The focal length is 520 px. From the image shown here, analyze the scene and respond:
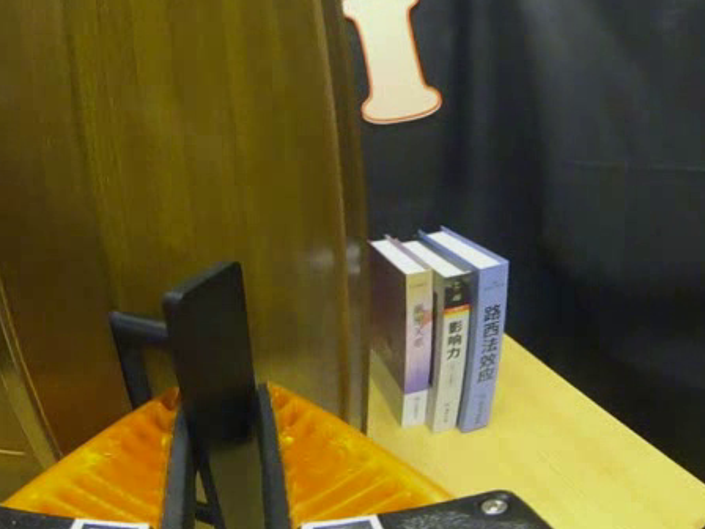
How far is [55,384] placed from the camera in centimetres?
14.3

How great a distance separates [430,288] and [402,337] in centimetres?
7.6

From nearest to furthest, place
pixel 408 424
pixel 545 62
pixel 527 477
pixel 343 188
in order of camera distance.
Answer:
pixel 343 188, pixel 527 477, pixel 408 424, pixel 545 62

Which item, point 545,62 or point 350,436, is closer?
point 350,436

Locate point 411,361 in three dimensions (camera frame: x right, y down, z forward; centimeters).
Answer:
(7.2, 13.0, 58.5)

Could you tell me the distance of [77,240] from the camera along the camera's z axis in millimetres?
146

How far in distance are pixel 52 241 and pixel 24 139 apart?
38 mm

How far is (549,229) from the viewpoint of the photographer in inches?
34.66

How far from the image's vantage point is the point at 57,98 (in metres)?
0.130

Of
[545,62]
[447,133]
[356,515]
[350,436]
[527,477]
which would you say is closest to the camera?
[356,515]

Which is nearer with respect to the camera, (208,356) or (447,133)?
(208,356)

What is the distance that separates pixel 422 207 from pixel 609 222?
18.06 inches

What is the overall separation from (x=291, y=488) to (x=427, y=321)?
18.51 inches

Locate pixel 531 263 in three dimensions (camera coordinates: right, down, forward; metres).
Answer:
(0.354, 0.013, 0.961)

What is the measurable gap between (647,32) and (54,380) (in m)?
0.825

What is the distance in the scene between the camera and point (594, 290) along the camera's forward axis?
0.812 meters

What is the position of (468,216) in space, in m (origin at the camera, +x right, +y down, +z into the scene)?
(0.265, -0.112, 1.126)

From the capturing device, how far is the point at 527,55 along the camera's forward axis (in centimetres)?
83.9

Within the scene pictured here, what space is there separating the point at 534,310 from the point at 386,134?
519mm

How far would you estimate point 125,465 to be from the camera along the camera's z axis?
0.347 ft

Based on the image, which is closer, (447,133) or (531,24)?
(531,24)

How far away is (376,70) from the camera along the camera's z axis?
0.983 meters

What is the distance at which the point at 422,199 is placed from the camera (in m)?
1.109
